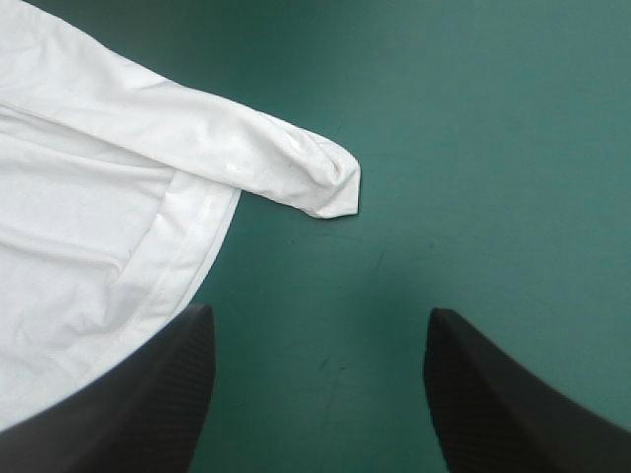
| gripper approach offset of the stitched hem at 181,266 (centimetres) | 22.7 |
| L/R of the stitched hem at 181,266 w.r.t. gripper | left |
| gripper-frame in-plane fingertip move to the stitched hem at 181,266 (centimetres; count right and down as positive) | [-10.2, 9.4] |
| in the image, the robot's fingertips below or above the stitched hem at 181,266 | below |
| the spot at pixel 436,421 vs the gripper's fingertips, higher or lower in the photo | lower |
